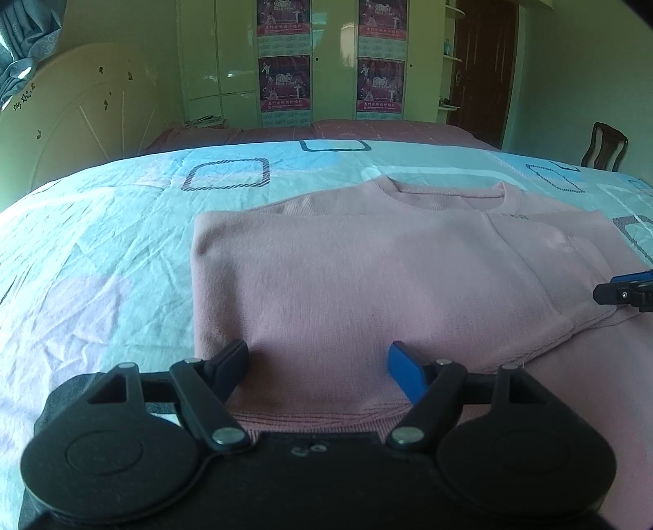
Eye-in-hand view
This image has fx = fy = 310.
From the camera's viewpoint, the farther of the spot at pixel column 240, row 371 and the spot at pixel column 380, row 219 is the spot at pixel column 380, row 219.
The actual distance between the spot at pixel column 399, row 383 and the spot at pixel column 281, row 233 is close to 15 centimeters.
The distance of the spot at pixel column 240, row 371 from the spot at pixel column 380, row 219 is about 18 centimeters.
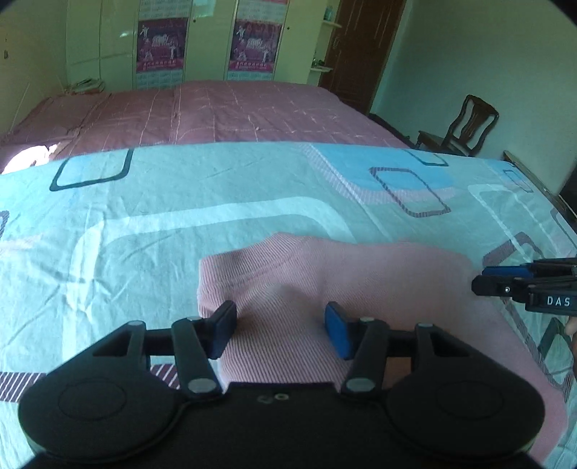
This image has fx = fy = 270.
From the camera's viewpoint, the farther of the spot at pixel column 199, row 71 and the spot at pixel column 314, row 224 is the spot at pixel column 199, row 71.
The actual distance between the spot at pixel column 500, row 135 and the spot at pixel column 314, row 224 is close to 249 centimeters.
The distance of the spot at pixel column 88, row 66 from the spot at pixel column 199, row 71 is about 94 centimeters.
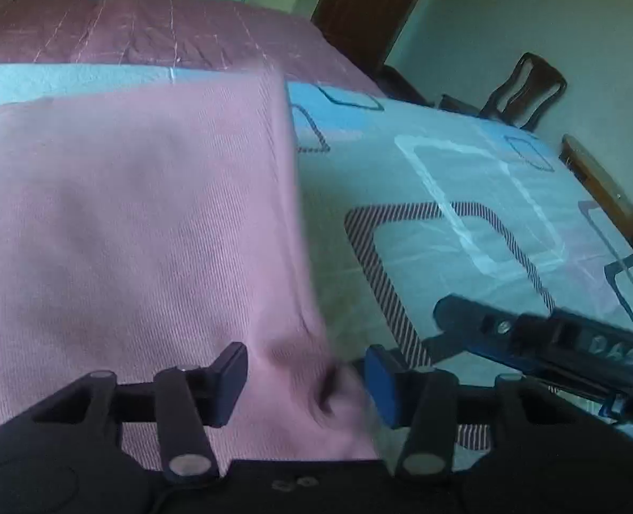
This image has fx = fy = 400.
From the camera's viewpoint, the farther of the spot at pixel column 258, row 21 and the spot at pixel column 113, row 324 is the spot at pixel column 258, row 21.
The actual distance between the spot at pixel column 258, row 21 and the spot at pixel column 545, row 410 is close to 172 centimeters.
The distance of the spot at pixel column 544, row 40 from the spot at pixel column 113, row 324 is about 280 centimeters.
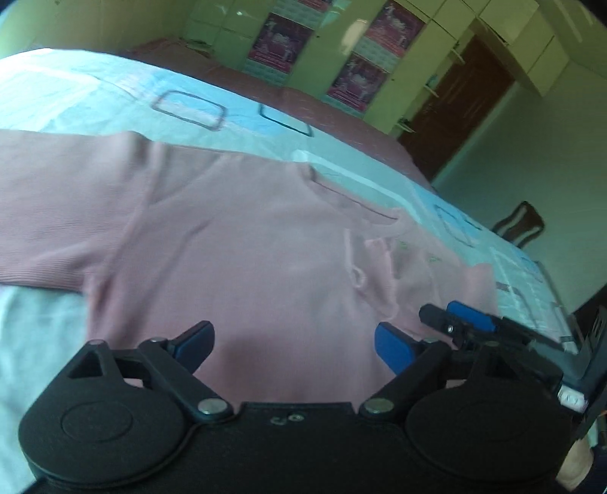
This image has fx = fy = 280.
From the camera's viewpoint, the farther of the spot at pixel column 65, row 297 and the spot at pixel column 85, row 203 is the spot at pixel column 85, row 203.
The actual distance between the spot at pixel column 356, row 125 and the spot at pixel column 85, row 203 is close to 176 centimeters.
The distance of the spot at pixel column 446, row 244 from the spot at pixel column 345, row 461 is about 52 centimeters.
